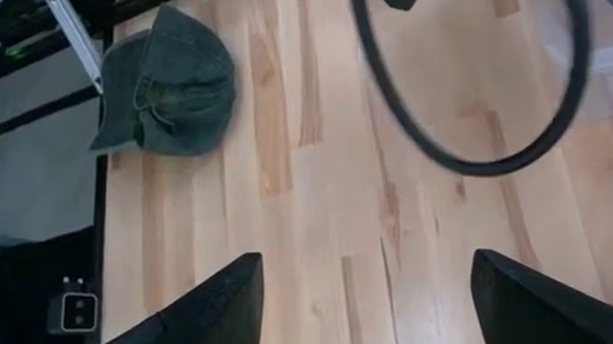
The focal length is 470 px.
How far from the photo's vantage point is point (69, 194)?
1.949 meters

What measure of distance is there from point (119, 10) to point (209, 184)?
13.34 inches

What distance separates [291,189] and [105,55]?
342 mm

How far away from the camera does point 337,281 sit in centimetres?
45.6

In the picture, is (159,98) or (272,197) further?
(159,98)

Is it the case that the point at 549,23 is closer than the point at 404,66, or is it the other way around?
the point at 549,23

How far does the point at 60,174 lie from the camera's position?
2011 mm

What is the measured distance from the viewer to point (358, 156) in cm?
48.7

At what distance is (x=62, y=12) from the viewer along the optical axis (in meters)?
0.660

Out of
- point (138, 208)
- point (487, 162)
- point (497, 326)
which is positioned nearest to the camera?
point (497, 326)

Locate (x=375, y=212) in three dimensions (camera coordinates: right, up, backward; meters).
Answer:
(0.070, -0.041, -0.460)

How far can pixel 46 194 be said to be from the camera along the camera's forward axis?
2.013m

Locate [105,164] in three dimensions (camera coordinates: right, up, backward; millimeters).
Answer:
(-272, 10, -650)

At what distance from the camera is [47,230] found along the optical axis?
76.30 inches

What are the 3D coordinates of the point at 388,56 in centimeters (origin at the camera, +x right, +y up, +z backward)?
(9.0, 12.4, -50.7)

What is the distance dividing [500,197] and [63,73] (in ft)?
7.456

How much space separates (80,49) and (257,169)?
338mm

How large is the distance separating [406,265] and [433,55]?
0.220m

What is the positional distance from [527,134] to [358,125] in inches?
6.62

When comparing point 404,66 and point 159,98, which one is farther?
point 159,98

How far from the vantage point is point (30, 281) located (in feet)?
2.575

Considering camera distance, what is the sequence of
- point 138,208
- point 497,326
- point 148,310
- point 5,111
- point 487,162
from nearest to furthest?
1. point 497,326
2. point 487,162
3. point 148,310
4. point 138,208
5. point 5,111

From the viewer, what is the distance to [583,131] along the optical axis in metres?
0.397
